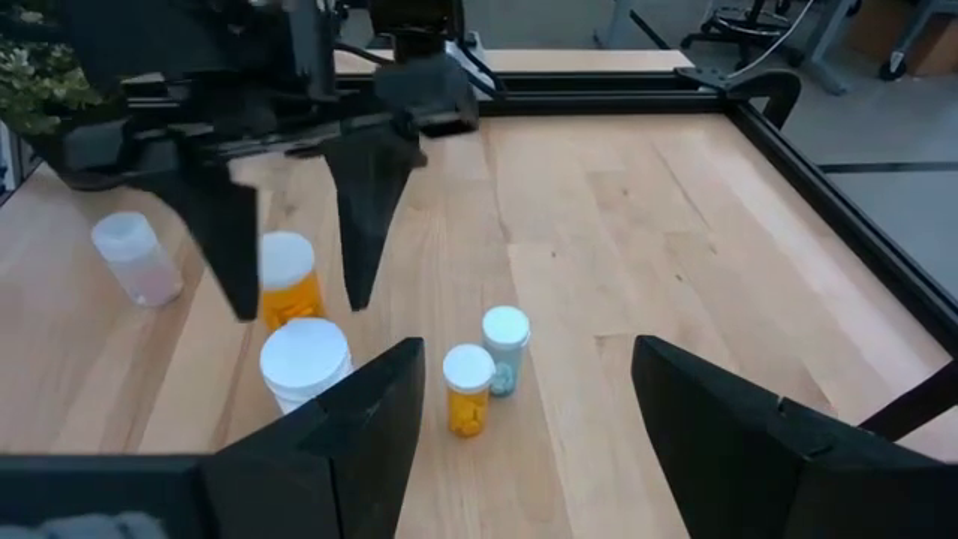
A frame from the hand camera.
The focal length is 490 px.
From which side should air be blown at the white-capped white labelled bottle located at (130, 249) to move it away from the photo's middle, right or left?
A) right B) left
Answer: A
If the wrist rolled 180 degrees so the camera is upside down, would the white-capped white labelled bottle located at (130, 249) show up to the right or left of the orange bottle located at (291, 300)?
A) left B) right
Answer: B
If a zoomed-in crop is centered on the white-capped blue-banded bottle located at (506, 331) and I want it on the orange bottle located at (291, 300) instead, which way do I slide the crop, right or left?
A) left B) right
Answer: A
Reading the image line by line, starting at the top like a page of text, which of the white-capped blue-banded bottle located at (506, 331) or the white-capped white labelled bottle located at (130, 249) comes later?
A) the white-capped blue-banded bottle B) the white-capped white labelled bottle
Answer: A
